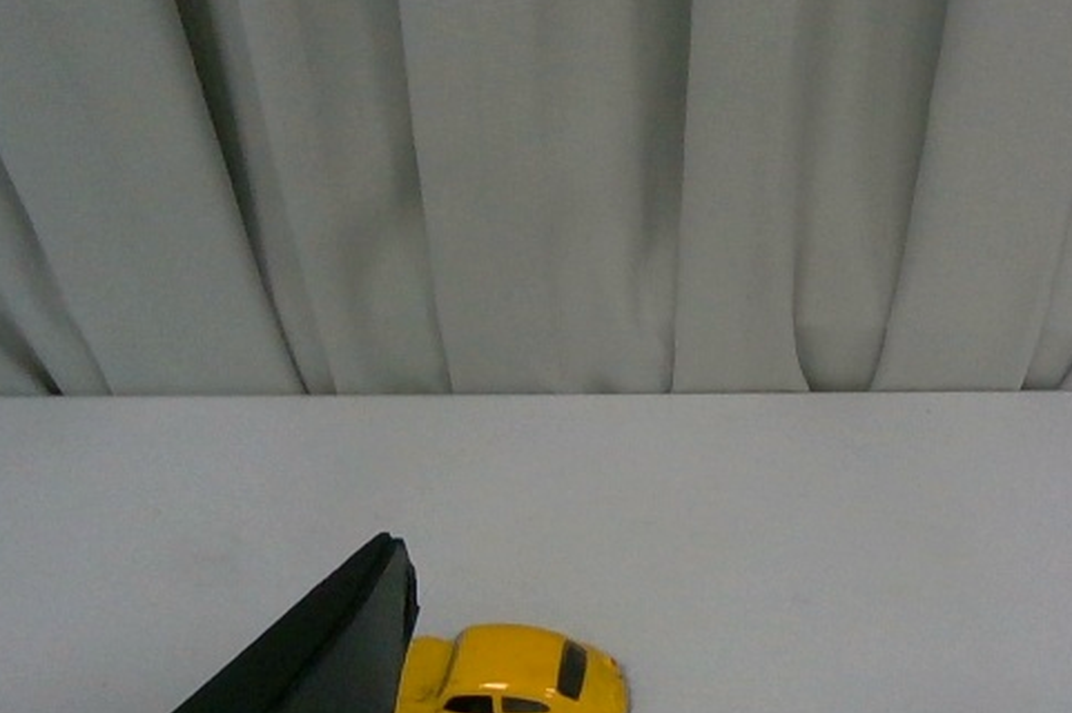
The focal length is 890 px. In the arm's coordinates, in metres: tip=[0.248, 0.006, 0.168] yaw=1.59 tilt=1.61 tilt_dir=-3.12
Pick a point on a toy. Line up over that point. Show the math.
Toy: pixel (507, 691)
Where the gripper would land: below the picture
Error right in the picture ≈ -0.072 m
Error up in the picture ≈ 0.165 m
Picture right, in the arm's axes = (cos(yaw), sin(yaw)) = (cos(1.59), sin(1.59)) = (-0.019, 1.000)
Picture up, in the arm's axes = (-sin(yaw), cos(yaw)) = (-1.000, -0.019)
Move = error right * picture right + error up * picture up = -0.072 * (-0.019, 1.000) + 0.165 * (-1.000, -0.019) = (-0.164, -0.075) m
Target = tip + move = (0.248, 0.006) + (-0.164, -0.075) = (0.084, -0.069) m
Distance to move = sqrt((-0.164)^2 + (-0.075)^2) = 0.180 m
Lined up before the move (within 0.02 m)? 0.180 >= 0.02, so no
